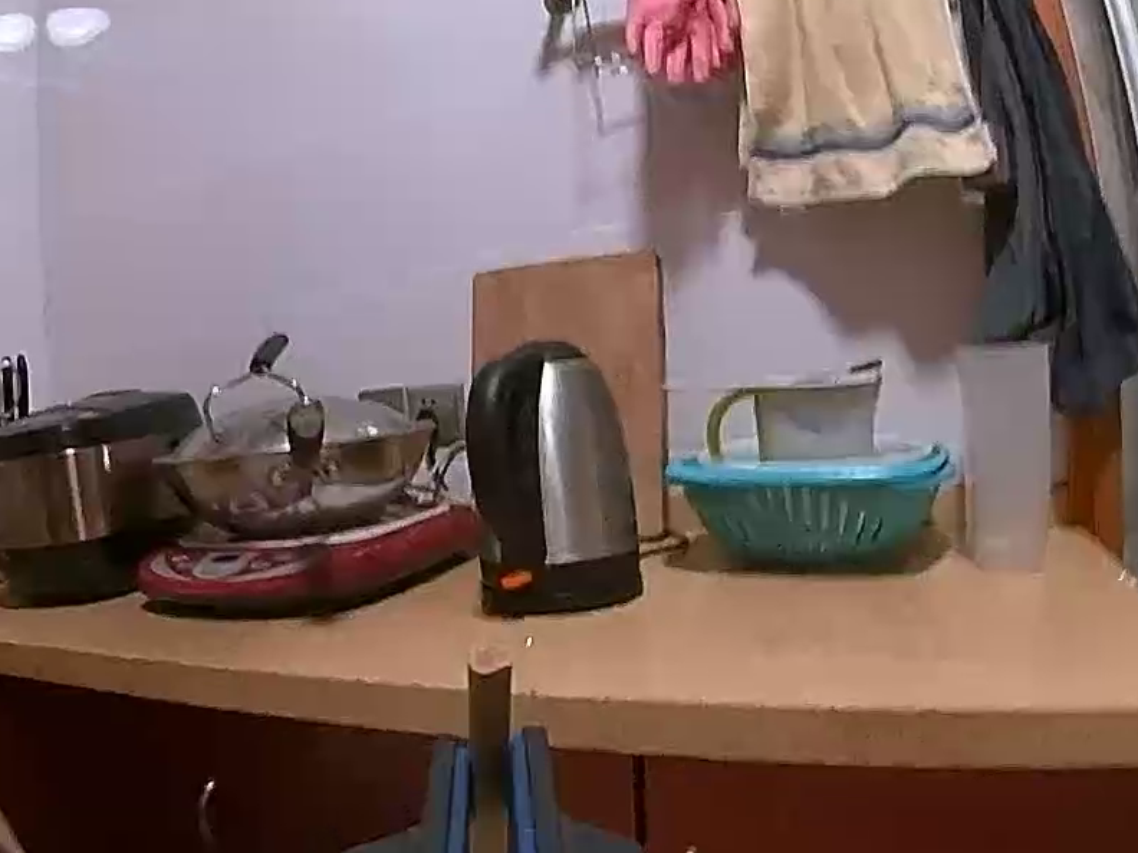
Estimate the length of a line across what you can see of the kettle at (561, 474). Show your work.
Physical size ≈ 14.1 cm
Endpoints: (471, 484), (628, 468)
Size in the image = √((628 − 471)² + (484 − 468)²) = 158 px
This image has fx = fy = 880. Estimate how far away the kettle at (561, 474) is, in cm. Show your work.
Depth = focal length × physical size / size in the image = 880 × 14.1 / 158 = 78.5 cm
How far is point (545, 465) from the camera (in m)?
0.736
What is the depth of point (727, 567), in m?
0.871
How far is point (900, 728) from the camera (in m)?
0.478
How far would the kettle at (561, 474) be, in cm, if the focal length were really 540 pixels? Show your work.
Depth = focal length × physical size / size in the image = 540 × 14.1 / 158 = 48.2 cm
